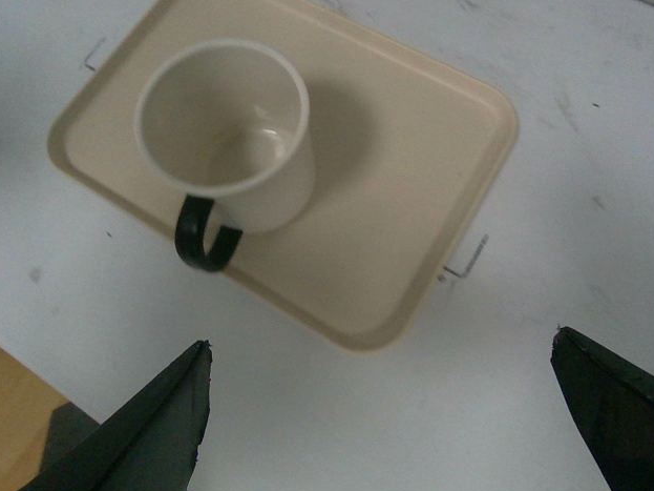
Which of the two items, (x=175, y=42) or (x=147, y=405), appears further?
(x=175, y=42)

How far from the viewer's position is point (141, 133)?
0.760 ft

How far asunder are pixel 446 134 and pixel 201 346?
27.2 centimetres

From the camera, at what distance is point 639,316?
27.1cm

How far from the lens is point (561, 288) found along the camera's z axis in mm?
279

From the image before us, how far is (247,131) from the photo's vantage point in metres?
0.321

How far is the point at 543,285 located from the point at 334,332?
0.475 feet

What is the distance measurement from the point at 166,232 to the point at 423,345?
7.79 inches

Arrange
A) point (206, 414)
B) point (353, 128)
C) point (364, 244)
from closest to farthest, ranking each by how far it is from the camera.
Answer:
point (206, 414), point (364, 244), point (353, 128)

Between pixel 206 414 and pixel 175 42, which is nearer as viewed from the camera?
pixel 206 414

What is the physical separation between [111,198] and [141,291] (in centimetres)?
7.7

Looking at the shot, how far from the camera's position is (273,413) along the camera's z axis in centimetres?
26.9

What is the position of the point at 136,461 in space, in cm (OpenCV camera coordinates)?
(-3.1, 3.6, 6.8)

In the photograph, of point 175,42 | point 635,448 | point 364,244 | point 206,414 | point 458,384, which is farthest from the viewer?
point 175,42

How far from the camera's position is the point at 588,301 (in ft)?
0.904

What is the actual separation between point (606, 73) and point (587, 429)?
0.332 metres

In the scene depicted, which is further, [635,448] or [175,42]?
[175,42]

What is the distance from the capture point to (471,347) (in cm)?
27.2

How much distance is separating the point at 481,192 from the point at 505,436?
159mm

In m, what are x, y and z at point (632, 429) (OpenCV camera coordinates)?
(0.056, 0.034, 0.075)

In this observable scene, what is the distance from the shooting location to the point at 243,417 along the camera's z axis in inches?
10.63

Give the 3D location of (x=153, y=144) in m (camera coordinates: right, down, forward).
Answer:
(-0.100, -0.058, 0.241)

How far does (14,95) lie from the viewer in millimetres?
350
